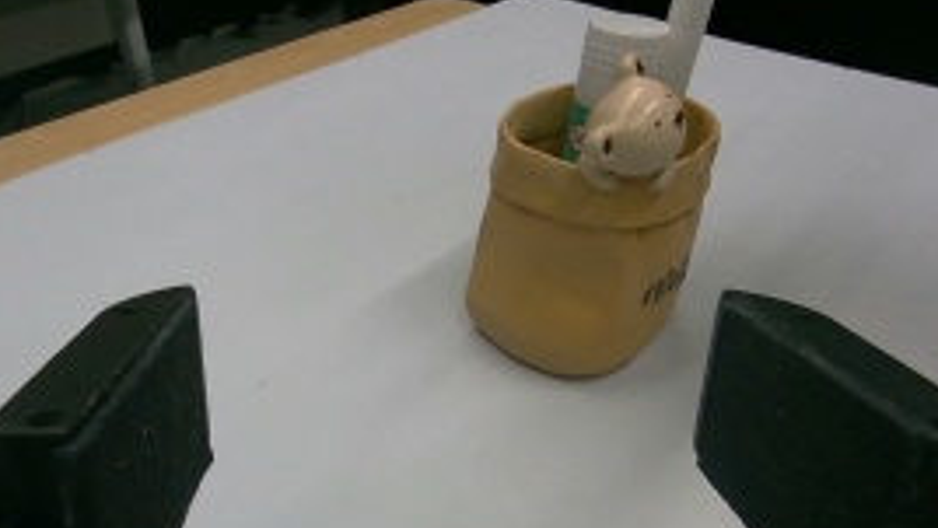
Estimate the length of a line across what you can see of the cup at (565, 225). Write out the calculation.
Actual size: about 7.0 cm
Edge pixels: (486, 210), (692, 250)
Apparent size = sqrt((692 - 486)^2 + (250 - 210)^2) = 210 px
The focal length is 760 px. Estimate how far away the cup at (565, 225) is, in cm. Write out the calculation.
Distance = focal length * actual size / apparent size = 760 * 7.0 / 210 = 25.3 cm
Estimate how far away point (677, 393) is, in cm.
26.6
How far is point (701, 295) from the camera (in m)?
0.31
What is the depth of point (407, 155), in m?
0.40
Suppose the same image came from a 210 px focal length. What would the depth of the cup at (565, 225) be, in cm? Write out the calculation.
Distance = focal length * actual size / apparent size = 210 * 7.0 / 210 = 7.0 cm
